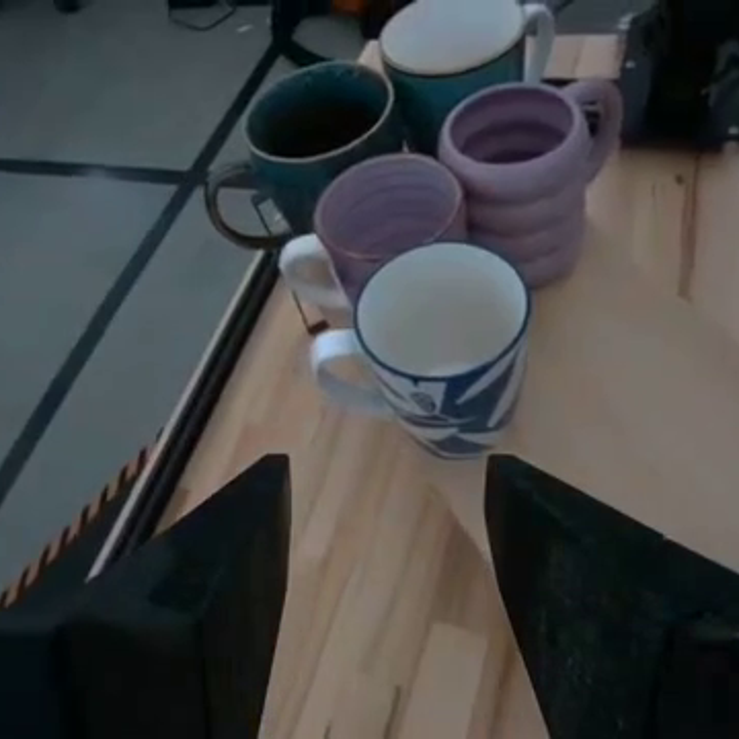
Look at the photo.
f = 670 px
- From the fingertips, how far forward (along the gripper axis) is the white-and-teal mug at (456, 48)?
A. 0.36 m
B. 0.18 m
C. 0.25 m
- A.
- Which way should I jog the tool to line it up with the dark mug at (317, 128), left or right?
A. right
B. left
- B.
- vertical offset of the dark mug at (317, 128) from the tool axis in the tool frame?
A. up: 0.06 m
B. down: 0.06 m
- A.
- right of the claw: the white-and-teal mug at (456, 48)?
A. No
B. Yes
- B.
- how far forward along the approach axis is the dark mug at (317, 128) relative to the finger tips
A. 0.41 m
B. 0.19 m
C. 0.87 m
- A.
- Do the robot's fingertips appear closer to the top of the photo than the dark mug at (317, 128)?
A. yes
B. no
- B.
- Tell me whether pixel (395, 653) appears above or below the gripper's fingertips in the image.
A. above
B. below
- B.
